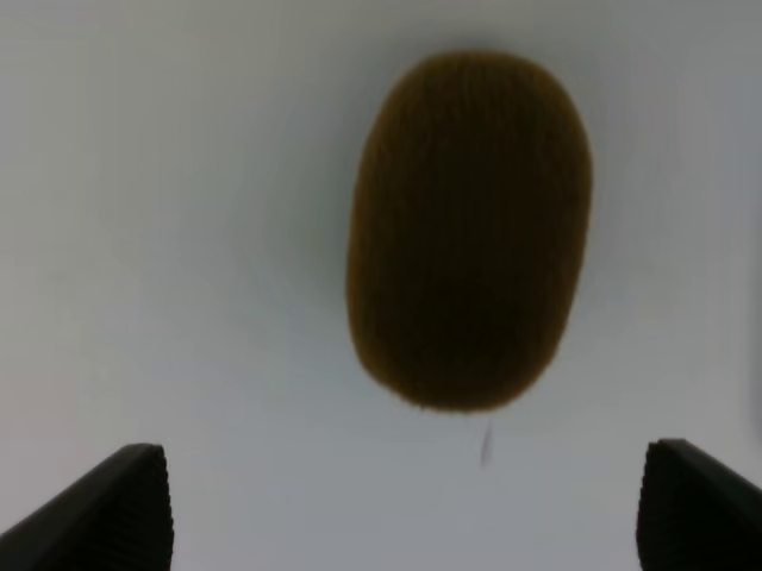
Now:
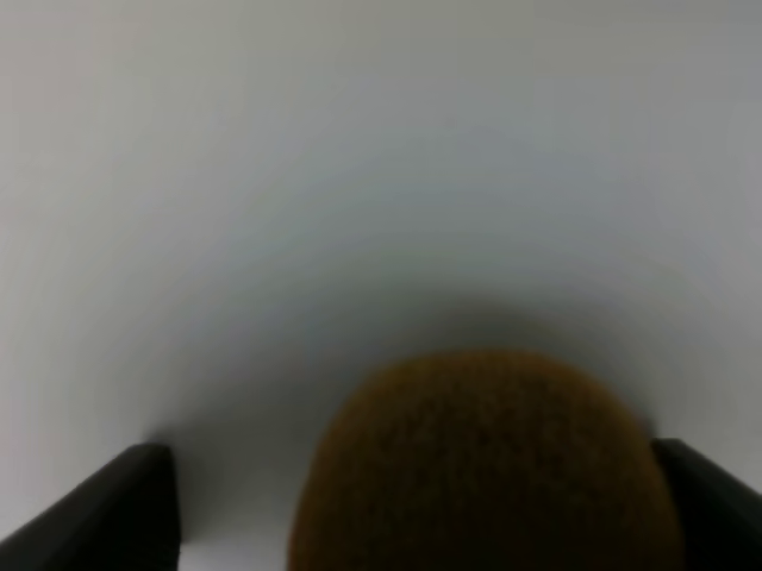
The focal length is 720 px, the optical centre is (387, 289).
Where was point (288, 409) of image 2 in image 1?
[336, 137]
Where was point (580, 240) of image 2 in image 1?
[524, 17]
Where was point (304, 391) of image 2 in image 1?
[346, 124]
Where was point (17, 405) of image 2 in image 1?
[163, 130]
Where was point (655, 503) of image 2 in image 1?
on the gripper
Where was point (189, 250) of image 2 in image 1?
[274, 23]
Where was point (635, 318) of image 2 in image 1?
[560, 71]
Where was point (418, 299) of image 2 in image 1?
[420, 58]
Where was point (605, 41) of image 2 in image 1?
out of view
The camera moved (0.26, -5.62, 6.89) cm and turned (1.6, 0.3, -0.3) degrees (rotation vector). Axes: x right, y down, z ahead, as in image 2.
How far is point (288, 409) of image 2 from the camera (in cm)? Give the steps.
Same point in image 1: (336, 137)
Lens distortion: small
Corrected for the turn = (336, 137) rotated by (-1.6, -0.3, 0.3) degrees = (333, 158)
Parallax in y = 158 - 409 = -251 px
Pixels from centre = 158 - 289 = -131 px
Depth = (focal length · move down - pixels from centre · move ahead) / parallax = (720 · (-5.62) - (-131) · 6.89) / (-251) = (-4046.4 - (-902.59)) / (-251) = -3143.81 / (-251) = 12.5 cm
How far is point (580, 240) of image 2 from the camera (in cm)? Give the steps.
Same point in image 1: (524, 17)
Lens distortion: small
Corrected for the turn = (524, 17) rotated by (-1.6, -0.3, 0.3) degrees = (520, 41)
Parallax in y = 41 - 240 = -199 px
Pixels from centre = 41 - 289 = -248 px
Depth = (focal length · move down - pixels from centre · move ahead) / parallax = (720 · (-5.62) - (-248) · 6.89) / (-199) = (-4046.4 - (-1708.72)) / (-199) = -2337.68 / (-199) = 11.7 cm
